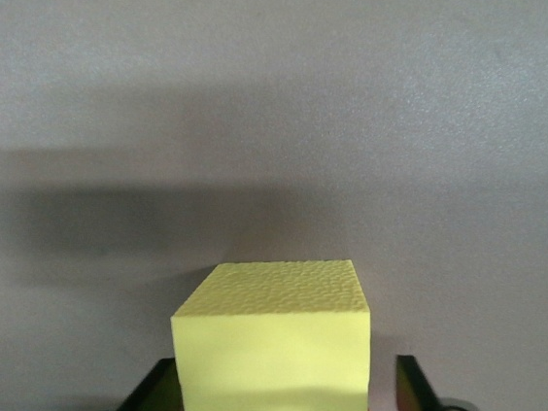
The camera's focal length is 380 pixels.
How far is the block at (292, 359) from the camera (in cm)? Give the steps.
Real size ≈ 5.8 cm
Edges: (177, 359), (368, 359)
Size in pixels = 368 - 177 = 191 px
Distance from the camera = focal length × real size / size in pixels = 380 × 5.8 / 191 = 11.5 cm
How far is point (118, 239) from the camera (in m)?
0.17
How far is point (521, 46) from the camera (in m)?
0.15
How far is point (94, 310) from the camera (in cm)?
17.4
